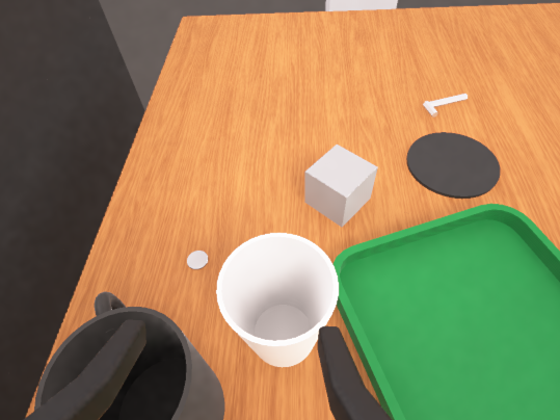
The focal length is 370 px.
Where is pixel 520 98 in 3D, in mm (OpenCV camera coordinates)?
(307, -143, 477)

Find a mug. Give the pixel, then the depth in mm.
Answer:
(142, 390), 286 mm

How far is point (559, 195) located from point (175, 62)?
527 mm

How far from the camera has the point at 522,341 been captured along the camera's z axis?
0.975ft

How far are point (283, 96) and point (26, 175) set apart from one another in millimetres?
353

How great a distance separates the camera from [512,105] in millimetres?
470

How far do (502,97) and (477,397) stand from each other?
377mm

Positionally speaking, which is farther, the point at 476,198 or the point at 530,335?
the point at 476,198

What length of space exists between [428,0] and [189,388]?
2654mm

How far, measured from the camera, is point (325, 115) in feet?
1.558

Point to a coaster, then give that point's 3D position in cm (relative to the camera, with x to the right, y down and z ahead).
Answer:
[453,165], at (19.1, -4.9, 40.9)

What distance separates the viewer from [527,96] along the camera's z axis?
479 mm

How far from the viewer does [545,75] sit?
1.649 ft

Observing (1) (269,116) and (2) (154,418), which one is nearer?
(2) (154,418)

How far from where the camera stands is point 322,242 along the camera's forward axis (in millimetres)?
363

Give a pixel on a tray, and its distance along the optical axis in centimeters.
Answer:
(480, 338), 30.0 centimeters

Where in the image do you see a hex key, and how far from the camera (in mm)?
[443,102], 471 mm

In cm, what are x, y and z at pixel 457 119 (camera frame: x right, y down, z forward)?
(21.9, -11.2, 46.0)

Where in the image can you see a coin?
[197,260]

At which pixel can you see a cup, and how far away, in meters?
(277, 295), 0.312 meters

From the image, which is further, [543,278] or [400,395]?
[543,278]

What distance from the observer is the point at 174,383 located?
0.288 meters

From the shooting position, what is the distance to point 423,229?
1.128 feet
